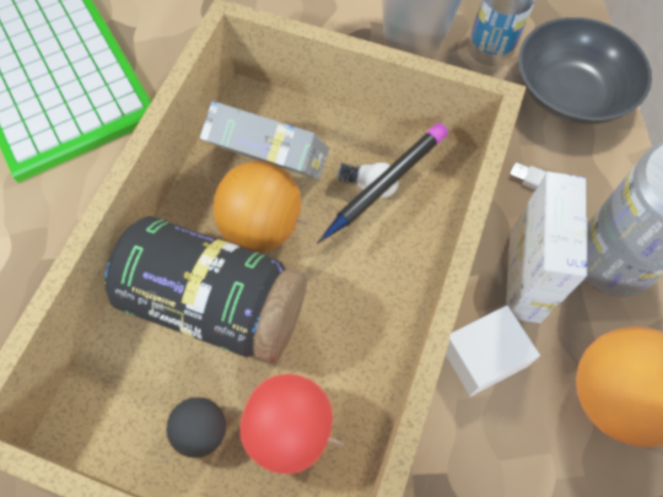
Prompt: What depth does the camera see the ball located at (195, 427) at (inches)? Tell me briefly.
Response: 16.1 inches from the camera.

Prompt: What depth does the camera see the box located at (265, 140) at (inches)? Tell me briefly.
Response: 18.3 inches from the camera.

Prompt: What depth does the camera see the spot at pixel (139, 271) at (inches)? Tell me briefly.
Response: 16.7 inches from the camera.

Prompt: What depth does the camera see the jar located at (205, 288) at (inches)? Tell me briefly.
Response: 16.4 inches from the camera.

